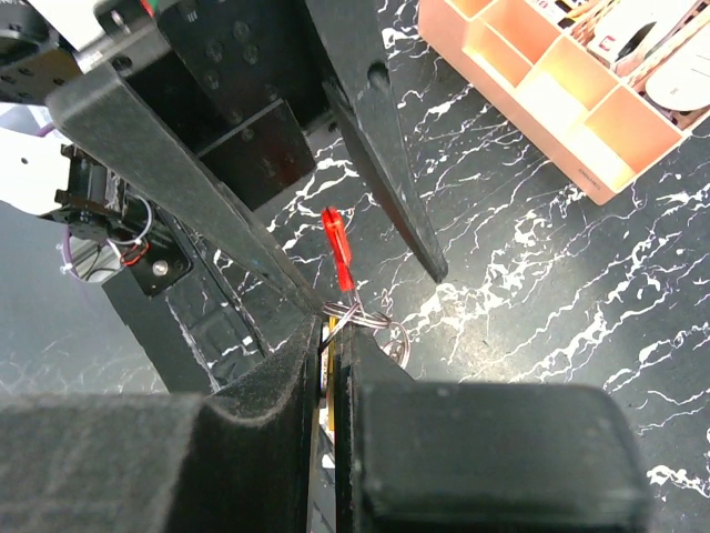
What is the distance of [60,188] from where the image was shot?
40.2 cm

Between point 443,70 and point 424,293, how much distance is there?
11.45 inches

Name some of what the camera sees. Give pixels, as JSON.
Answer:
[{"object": "yellowish-gold key", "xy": [330, 372]}]

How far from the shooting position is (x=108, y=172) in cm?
44.2

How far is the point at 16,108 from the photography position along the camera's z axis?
0.613 m

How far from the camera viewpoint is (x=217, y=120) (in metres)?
0.147

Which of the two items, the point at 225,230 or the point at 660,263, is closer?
the point at 225,230

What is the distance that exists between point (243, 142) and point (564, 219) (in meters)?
0.452

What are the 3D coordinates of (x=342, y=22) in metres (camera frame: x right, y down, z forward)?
(-0.004, -0.073, 0.127)

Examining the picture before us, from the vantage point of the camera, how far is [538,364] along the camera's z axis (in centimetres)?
48.0

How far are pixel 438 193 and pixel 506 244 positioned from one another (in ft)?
0.329

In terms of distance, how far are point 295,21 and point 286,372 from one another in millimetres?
109

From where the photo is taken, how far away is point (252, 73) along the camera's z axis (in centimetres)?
14.2

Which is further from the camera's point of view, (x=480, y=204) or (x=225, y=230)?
(x=480, y=204)

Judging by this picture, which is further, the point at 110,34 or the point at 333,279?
the point at 333,279

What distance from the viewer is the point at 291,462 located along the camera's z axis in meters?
0.065

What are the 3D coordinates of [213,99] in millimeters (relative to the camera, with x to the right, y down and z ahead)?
(-46, -55, 141)

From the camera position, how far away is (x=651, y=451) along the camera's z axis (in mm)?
452
